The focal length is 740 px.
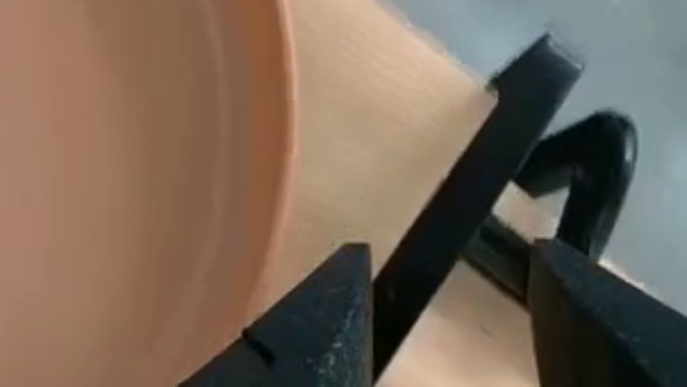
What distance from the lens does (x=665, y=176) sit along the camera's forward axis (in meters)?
1.346

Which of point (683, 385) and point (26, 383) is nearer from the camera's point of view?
point (683, 385)

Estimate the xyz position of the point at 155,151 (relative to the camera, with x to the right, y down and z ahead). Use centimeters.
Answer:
(-3.9, -0.9, 15.6)

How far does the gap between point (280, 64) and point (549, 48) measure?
0.185 ft

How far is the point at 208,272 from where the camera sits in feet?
0.491

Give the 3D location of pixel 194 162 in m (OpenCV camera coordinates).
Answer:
(-0.031, -0.007, 0.155)

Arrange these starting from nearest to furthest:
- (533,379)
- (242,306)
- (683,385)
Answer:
(683,385)
(242,306)
(533,379)

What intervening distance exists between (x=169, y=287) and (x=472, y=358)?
0.199 metres

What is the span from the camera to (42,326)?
0.485ft

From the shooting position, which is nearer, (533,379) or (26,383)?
(26,383)

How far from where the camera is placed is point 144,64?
6.21 inches

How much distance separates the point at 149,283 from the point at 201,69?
0.149 ft

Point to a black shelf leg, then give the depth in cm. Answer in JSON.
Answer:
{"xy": [474, 180], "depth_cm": 14.4}

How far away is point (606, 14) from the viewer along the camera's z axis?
138.1 cm

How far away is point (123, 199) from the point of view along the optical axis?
0.154 meters

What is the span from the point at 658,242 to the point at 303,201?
4.245ft

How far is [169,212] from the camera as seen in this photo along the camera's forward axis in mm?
154

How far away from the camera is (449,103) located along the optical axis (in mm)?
175
